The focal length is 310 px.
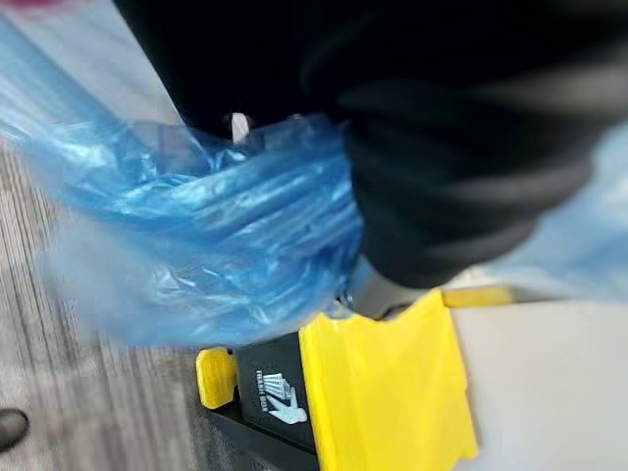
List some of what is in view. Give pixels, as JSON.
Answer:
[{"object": "can", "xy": [378, 388]}, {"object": "crumpled blue bag", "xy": [211, 240]}]

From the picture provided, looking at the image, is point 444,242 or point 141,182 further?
point 141,182

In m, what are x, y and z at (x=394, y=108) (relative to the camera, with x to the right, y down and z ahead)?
(0.012, -0.024, 0.051)

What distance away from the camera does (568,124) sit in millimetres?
46

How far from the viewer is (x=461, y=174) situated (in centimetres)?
5.1

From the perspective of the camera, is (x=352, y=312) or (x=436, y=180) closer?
(x=436, y=180)

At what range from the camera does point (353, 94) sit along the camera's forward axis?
2.14 inches

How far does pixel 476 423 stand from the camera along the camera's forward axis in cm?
56.9

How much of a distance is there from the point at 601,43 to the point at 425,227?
0.035 meters

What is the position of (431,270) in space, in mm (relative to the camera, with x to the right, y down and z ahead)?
(26, 4, 71)

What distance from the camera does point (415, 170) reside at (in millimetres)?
55

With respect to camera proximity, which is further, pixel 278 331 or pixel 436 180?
pixel 278 331

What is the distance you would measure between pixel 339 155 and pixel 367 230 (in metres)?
0.029

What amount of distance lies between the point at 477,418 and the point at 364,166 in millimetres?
660

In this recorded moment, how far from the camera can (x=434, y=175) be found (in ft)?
0.175

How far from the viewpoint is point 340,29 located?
48 millimetres

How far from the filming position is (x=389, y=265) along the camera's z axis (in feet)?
0.256
